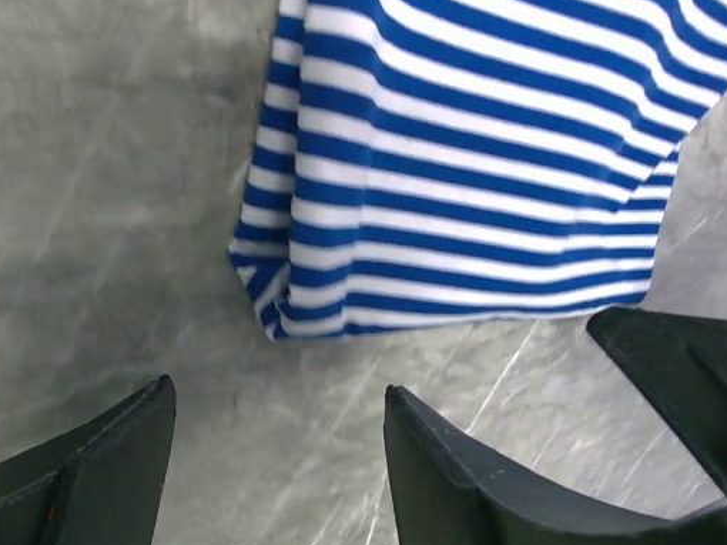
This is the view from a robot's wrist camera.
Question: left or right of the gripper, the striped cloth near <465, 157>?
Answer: Right, I think.

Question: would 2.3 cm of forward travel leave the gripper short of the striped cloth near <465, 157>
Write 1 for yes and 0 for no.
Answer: 1

